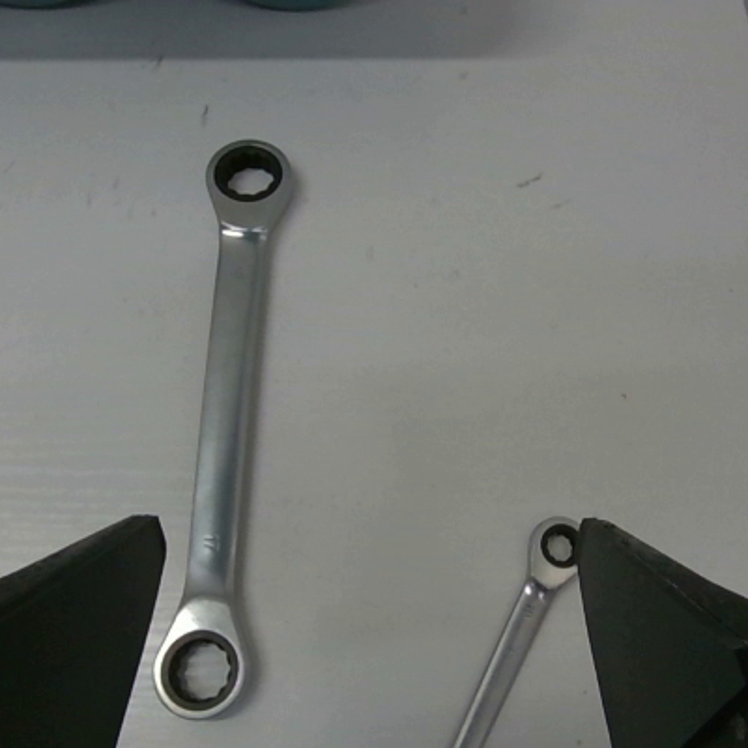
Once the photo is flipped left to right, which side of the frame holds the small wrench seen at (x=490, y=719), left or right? Left
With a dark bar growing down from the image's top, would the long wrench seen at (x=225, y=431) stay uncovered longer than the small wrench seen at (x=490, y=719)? No
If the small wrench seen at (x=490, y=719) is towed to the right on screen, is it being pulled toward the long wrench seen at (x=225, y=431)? No
